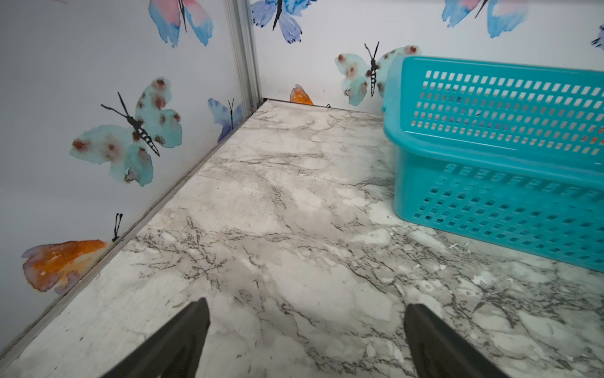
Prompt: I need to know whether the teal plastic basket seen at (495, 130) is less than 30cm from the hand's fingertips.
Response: No

